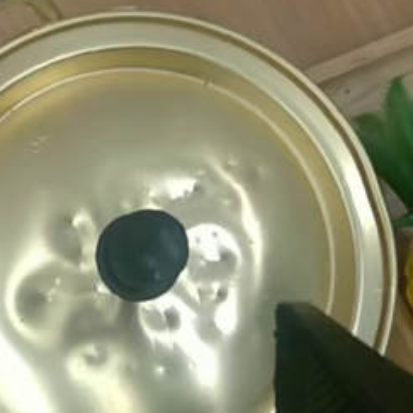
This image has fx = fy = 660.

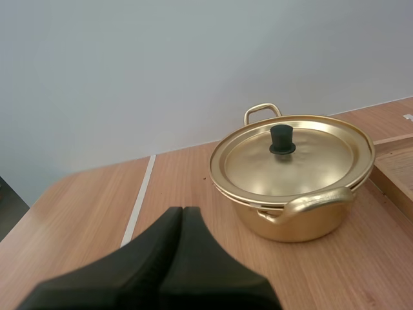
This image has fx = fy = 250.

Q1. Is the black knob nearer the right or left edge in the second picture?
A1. Right.

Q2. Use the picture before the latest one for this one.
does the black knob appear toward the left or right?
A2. Left.

